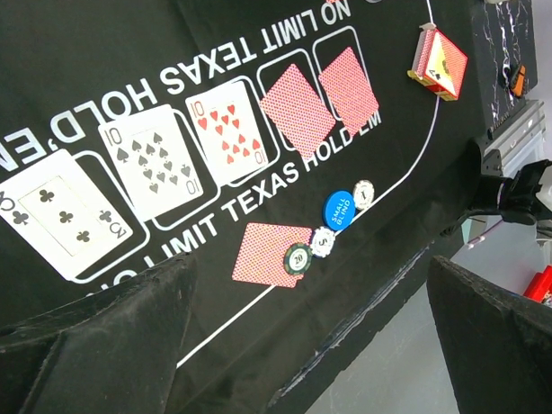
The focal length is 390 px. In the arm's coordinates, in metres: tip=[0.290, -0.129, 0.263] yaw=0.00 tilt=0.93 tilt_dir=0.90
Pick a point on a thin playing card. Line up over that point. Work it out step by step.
Thin playing card: pixel (269, 238)
Spot straight below the gripper: (130, 192)
Error right in the image: about 0.140 m
Error up in the image: about -0.064 m
Image right, in the arm's axes = (cos(yaw), sin(yaw)) = (cos(0.00), sin(0.00)) = (1.000, 0.000)
Image up, in the arm's axes = (-sin(yaw), cos(yaw)) = (0.000, 1.000)
Move = error right * image right + error up * image up = 0.140 * (1.000, 0.000) + (-0.064) * (0.000, 1.000) = (0.140, -0.064) m
New position = tip + move = (0.290, -0.129) + (0.140, -0.064) = (0.430, -0.193) m
Length of the move = sqrt(0.140^2 + (-0.064)^2) = 0.154 m
Already lined up (within 0.02 m)? 0.154 >= 0.02, so no
